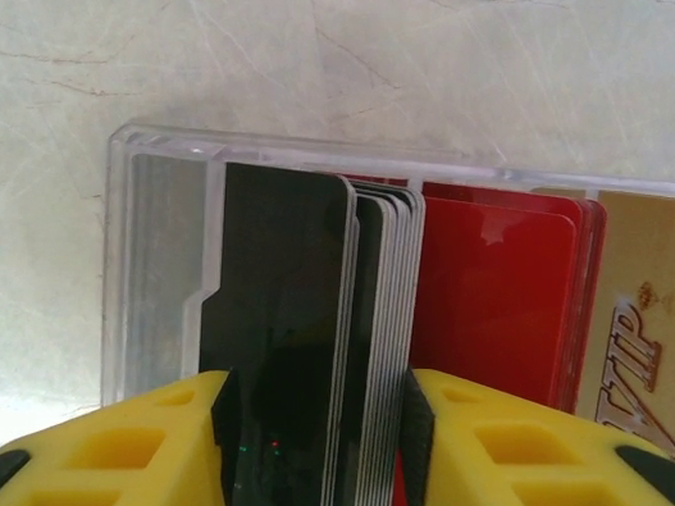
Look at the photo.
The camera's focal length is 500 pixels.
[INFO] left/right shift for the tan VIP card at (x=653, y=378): Right: 6.6 cm
